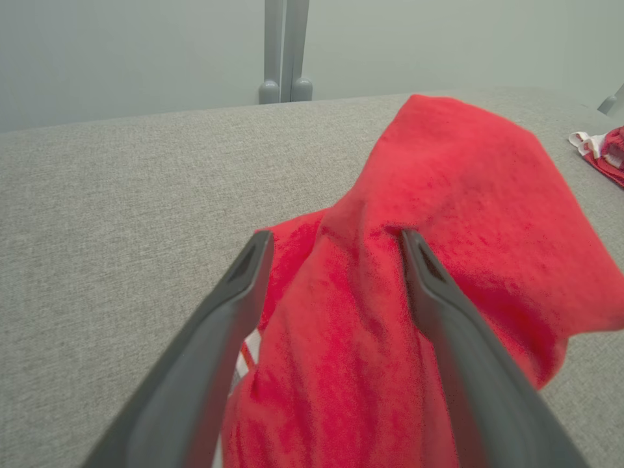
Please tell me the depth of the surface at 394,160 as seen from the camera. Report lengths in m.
0.107
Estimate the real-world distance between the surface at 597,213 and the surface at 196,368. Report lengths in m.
0.326
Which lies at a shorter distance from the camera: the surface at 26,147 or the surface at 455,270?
surface at 455,270
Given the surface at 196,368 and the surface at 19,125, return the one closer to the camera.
surface at 196,368
